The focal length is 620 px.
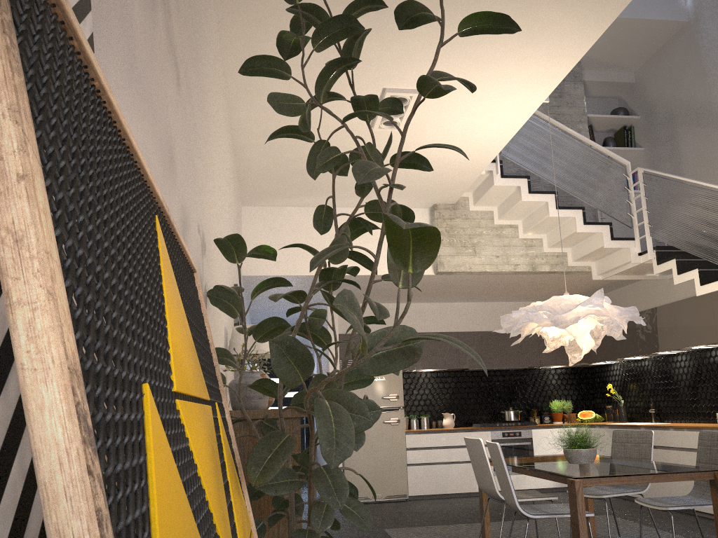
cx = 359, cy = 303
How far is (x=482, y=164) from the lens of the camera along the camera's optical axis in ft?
20.4

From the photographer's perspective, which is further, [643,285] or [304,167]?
[643,285]

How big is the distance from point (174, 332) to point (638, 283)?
8240mm

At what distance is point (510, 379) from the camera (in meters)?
9.21

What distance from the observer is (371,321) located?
8.93 ft

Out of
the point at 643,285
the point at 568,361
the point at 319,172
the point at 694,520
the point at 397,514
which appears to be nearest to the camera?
the point at 319,172

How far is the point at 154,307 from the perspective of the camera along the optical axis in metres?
0.88

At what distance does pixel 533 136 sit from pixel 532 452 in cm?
425

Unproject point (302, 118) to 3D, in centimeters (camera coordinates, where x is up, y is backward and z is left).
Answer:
(68, -229, 21)

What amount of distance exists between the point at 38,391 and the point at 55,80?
0.37 metres

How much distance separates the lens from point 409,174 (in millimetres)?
6406

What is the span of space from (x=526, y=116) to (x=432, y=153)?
3.25ft

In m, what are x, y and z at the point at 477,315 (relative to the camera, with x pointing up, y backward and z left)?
(-0.19, -9.32, -1.78)

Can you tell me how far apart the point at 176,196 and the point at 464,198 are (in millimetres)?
5780

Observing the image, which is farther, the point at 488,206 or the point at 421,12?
the point at 488,206

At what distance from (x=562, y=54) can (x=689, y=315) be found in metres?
3.70

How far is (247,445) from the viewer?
2627mm

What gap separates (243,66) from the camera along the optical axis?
2.12 metres

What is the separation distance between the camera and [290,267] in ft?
23.4

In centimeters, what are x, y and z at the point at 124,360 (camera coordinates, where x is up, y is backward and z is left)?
(-6, -60, 23)

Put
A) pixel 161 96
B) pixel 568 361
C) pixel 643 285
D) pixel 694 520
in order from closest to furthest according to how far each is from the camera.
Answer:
pixel 161 96
pixel 694 520
pixel 643 285
pixel 568 361

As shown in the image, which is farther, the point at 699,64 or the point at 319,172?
the point at 699,64

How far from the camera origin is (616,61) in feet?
26.2
